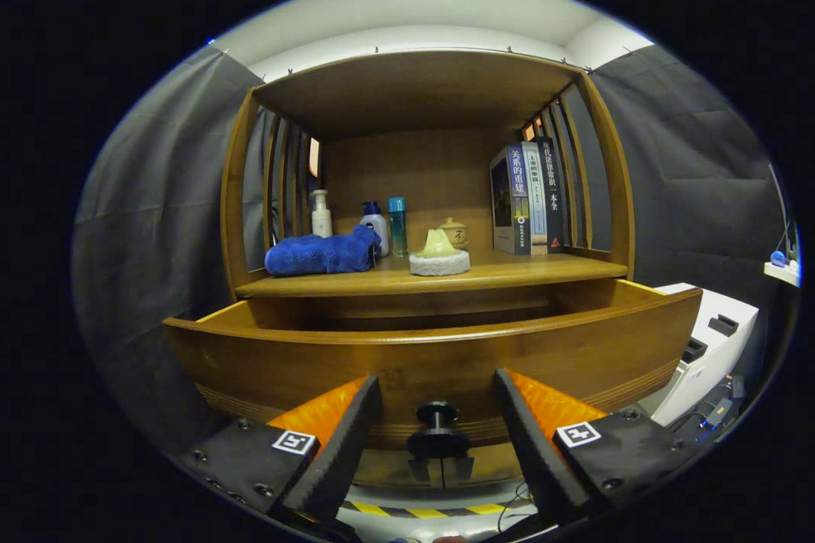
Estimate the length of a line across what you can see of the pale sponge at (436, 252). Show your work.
Actual size ≈ 6.4 cm
Edge pixels: (417, 252), (466, 252)
Apparent size = 466 - 417 = 49 px
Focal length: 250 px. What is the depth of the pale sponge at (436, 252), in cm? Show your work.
Depth = focal length · actual size / apparent size = 250 · 6.4 / 49 = 32.7 cm
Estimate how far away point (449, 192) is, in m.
0.625
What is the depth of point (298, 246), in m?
0.351
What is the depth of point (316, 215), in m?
0.538
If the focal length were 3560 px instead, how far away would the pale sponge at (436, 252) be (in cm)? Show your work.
Depth = focal length · actual size / apparent size = 3560 · 6.4 / 49 = 465.0 cm
